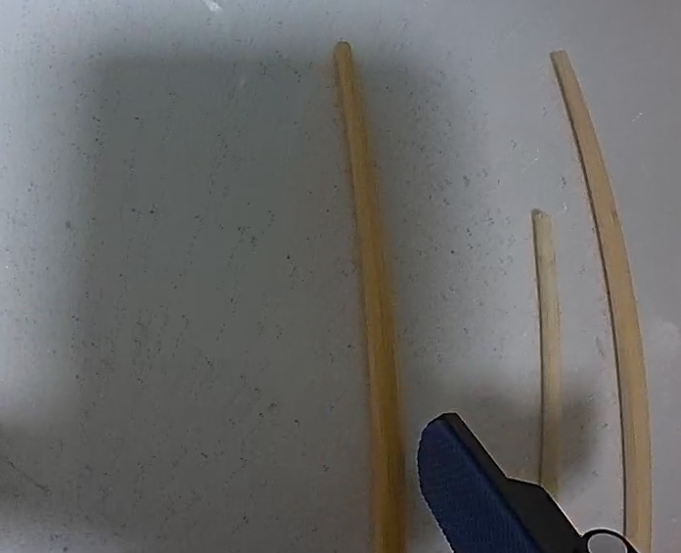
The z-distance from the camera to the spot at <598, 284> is 6.0 inches.
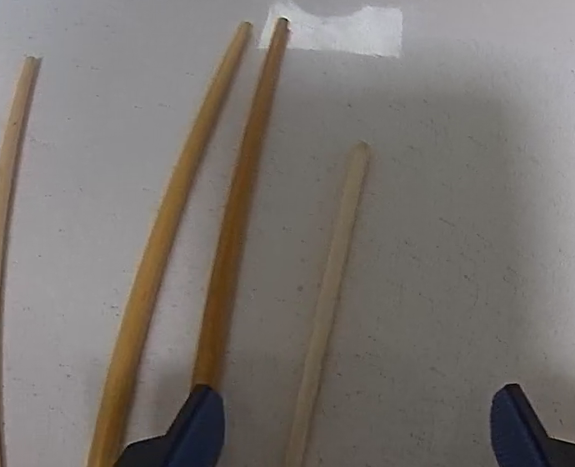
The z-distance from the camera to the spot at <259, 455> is 5.0 inches.
